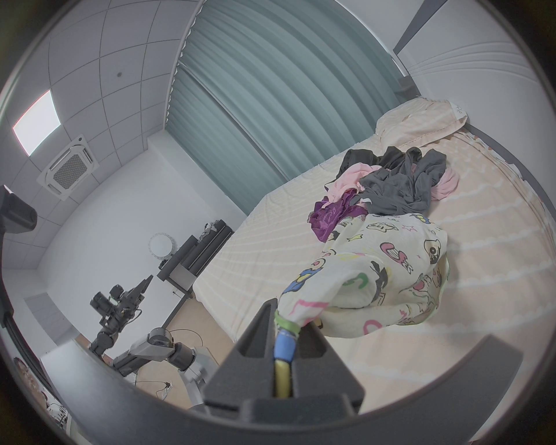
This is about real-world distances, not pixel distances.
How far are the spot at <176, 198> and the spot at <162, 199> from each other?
12.0 in
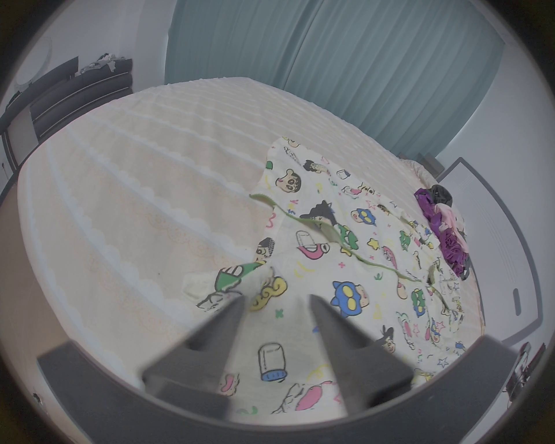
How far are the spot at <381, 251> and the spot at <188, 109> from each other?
20.6 in
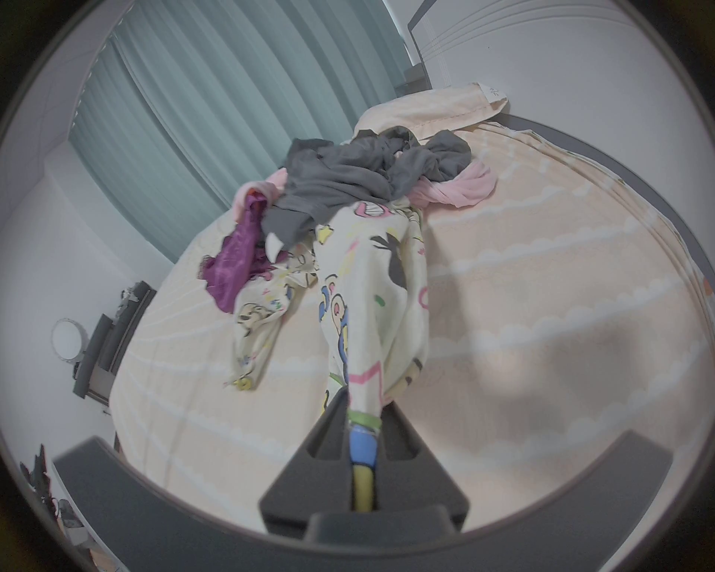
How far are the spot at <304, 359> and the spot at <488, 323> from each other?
6.4 in
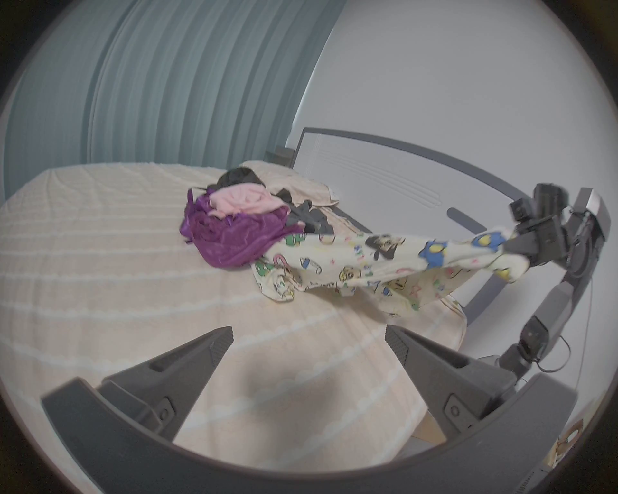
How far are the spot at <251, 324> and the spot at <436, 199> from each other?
27.0 in
